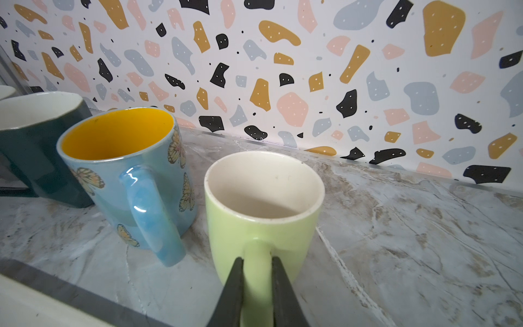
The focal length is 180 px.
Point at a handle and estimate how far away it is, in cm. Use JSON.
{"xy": [158, 229], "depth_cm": 12.1}
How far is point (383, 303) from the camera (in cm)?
16.8
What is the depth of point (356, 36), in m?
0.256
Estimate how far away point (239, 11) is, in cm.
27.7
